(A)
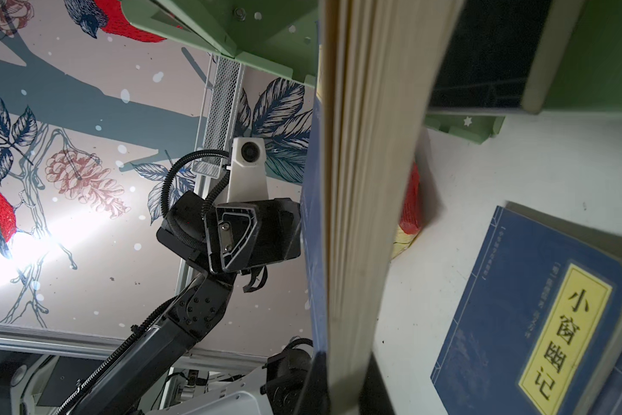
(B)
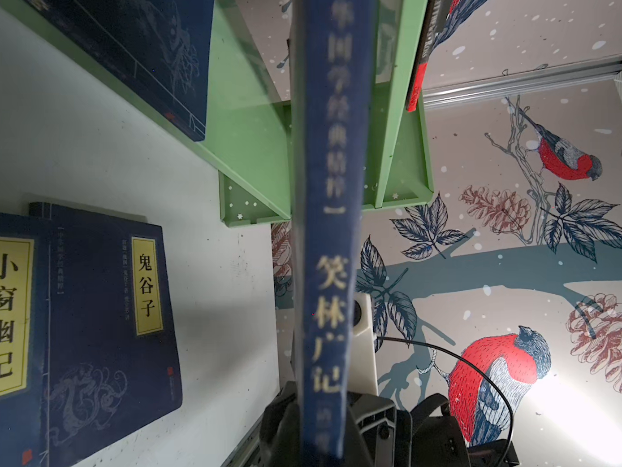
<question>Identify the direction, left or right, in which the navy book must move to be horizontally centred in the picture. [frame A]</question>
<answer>left</answer>
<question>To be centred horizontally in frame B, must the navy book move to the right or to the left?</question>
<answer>right</answer>
